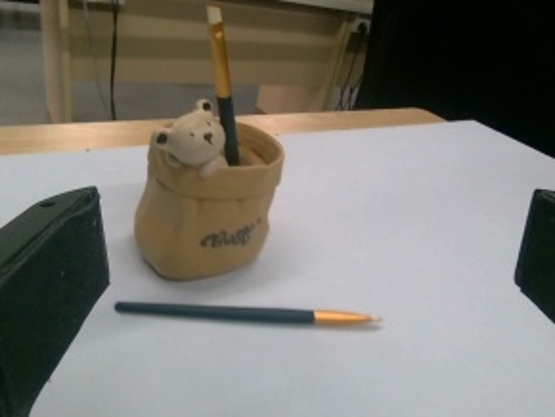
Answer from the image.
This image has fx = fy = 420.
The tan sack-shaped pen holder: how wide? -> Roughly 75 millimetres.
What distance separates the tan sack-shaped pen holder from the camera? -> Roughly 223 millimetres.
